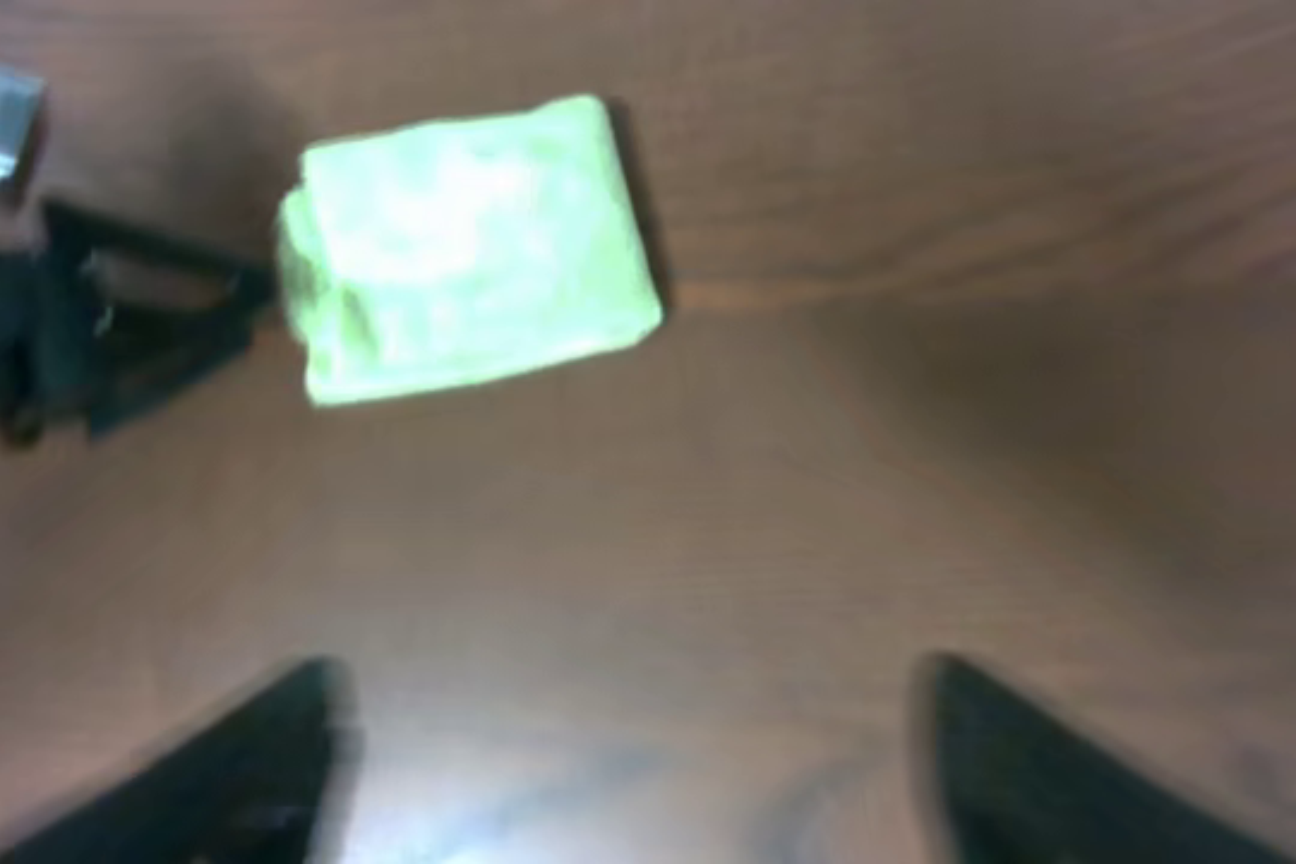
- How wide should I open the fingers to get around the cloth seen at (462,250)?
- 11 centimeters.
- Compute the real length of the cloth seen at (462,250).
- 16 centimeters.
